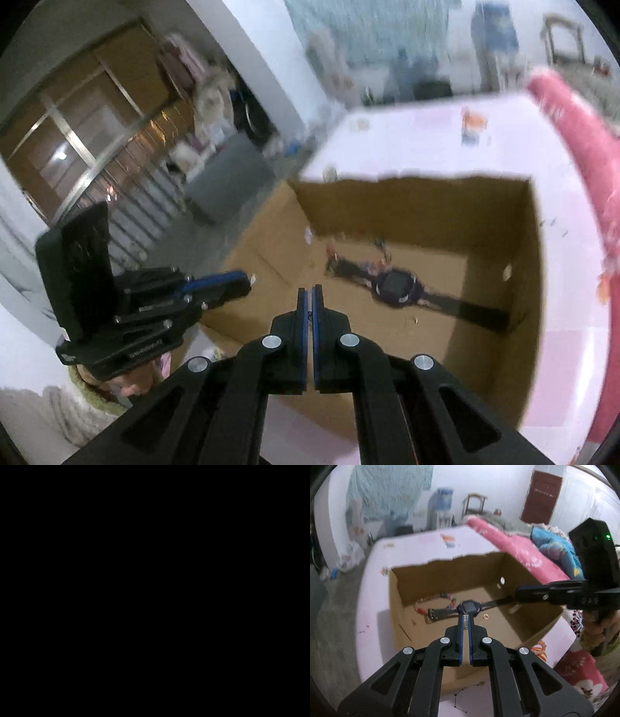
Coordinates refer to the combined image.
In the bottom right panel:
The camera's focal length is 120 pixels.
Operator: Quick one: depth of the black-strapped watch seen at (468, 607)? [mm]
Robot: 281 millimeters
Operator: From this vantage point, how far off is the pale pink table seen at (374, 585)? [mm]
Robot: 288 millimeters
Operator: distance from camera to the spot at (467, 555)? [mm]
Robot: 259 millimeters
Operator: Could you figure out which of the spot at (403, 524) and the plain brown cardboard box seen at (418, 585) is farther away?
Robot: the spot at (403, 524)
Operator: How far does the pale pink table seen at (374, 585) sit from the black-strapped watch seen at (468, 607)? [mm]
Robot: 294 millimeters
Operator: Is the spot at (482, 578) nearer to the point the photo was taken from than the spot at (518, 538)?
Robot: yes
Operator: What's the spatial distance between the plain brown cardboard box seen at (418, 585) and the spot at (469, 514)? [mm]
Robot: 2077 millimeters
